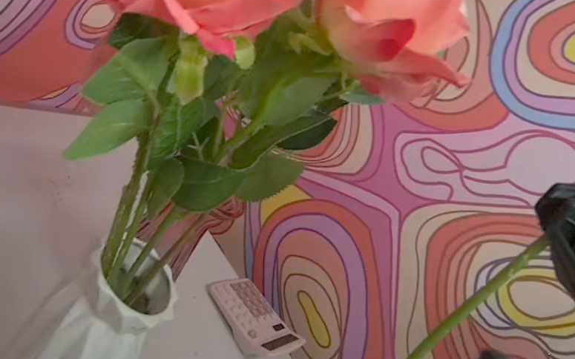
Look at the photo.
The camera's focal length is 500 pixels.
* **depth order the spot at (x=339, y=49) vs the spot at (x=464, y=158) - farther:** spot at (x=464, y=158)
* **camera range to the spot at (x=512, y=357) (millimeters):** 815
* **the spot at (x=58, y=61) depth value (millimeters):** 806
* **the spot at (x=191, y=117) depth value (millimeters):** 246
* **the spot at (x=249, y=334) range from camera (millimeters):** 800
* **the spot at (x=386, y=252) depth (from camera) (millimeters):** 880
